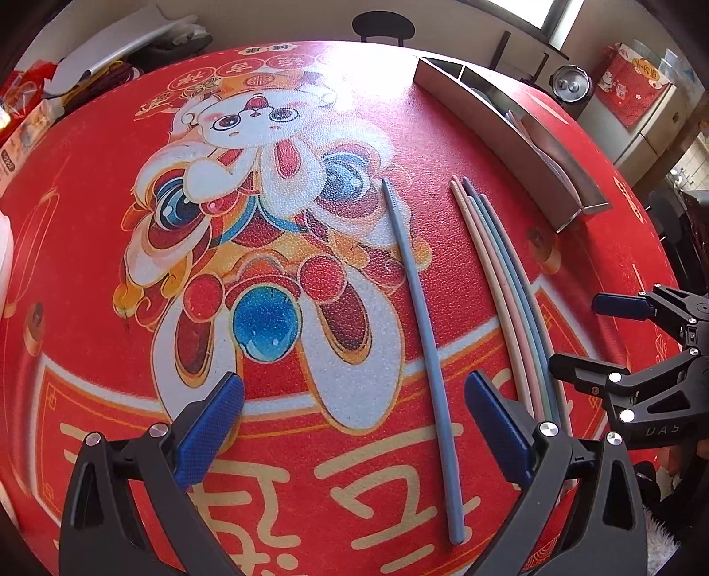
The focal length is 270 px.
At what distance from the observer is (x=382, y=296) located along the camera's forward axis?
5.62 inches

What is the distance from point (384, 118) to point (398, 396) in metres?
0.23

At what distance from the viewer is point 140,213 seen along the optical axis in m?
0.14

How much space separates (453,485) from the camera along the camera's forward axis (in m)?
0.10

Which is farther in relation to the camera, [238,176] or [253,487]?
[238,176]

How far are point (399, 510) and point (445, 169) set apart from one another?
9.15 inches

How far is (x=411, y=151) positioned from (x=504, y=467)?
220 millimetres

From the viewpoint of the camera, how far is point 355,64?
0.28m

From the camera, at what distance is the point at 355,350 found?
0.13 meters

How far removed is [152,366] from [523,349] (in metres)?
0.20

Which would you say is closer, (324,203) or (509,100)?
(324,203)

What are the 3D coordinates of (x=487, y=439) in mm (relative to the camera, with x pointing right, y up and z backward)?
(52, -56, -85)

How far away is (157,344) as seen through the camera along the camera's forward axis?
0.12m

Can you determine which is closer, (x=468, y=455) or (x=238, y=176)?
(x=468, y=455)

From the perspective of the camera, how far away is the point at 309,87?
0.23 metres

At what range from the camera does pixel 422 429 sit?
117mm

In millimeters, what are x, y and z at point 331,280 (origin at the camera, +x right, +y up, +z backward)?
(-11, 7, -142)
